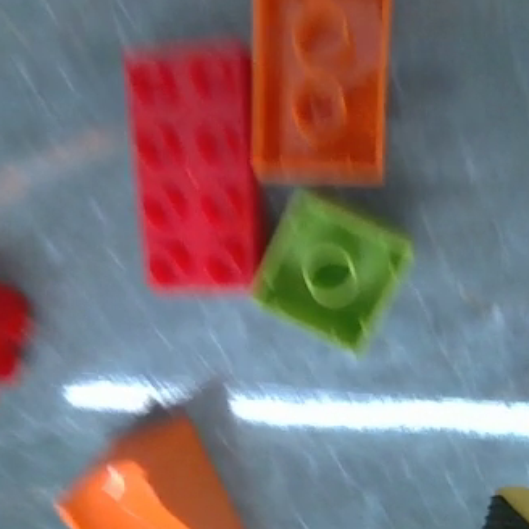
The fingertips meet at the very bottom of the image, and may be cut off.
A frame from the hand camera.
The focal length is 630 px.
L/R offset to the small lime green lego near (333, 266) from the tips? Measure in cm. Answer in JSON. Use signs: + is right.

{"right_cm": 2.5}

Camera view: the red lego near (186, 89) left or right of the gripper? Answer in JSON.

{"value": "left"}

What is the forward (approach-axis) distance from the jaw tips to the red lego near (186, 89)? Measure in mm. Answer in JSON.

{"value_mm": 97}

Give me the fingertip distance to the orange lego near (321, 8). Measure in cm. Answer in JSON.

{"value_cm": 11.4}

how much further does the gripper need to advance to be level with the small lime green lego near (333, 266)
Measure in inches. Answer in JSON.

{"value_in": 3.1}

